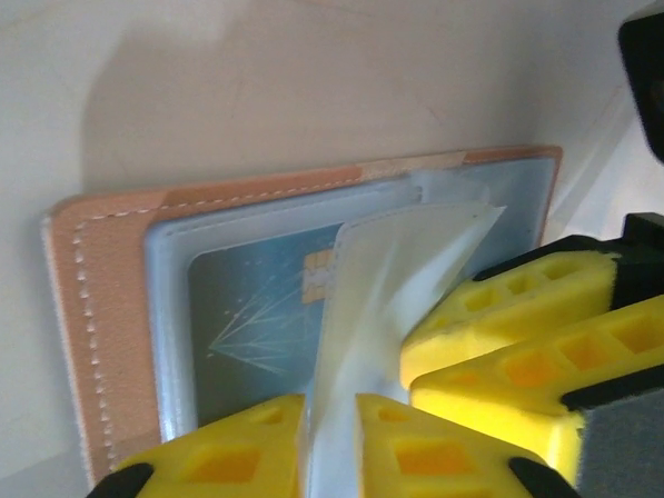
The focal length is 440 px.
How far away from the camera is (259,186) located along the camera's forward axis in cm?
7.9

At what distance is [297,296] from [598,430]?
0.061 metres

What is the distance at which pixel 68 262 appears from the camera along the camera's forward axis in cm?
6.2

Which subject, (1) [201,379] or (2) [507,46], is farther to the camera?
(2) [507,46]

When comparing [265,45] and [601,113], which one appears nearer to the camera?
[265,45]

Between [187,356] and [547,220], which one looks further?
[547,220]

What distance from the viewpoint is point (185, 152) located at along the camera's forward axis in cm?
7.1

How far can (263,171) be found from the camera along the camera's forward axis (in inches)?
3.22

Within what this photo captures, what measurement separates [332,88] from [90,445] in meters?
0.079

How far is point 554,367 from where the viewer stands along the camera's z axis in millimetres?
93

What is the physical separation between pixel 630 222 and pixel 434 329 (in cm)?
7.3

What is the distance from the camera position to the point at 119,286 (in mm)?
66

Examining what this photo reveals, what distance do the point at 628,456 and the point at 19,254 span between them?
109 mm

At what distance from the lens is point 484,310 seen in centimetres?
12.3

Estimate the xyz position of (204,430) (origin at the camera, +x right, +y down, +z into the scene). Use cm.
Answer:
(-2.2, 3.1, 7.3)

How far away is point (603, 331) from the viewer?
3.77 inches

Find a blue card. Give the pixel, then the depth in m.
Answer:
[257, 309], 0.083 m

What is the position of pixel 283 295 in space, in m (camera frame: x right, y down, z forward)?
(-0.010, 0.009, 0.086)
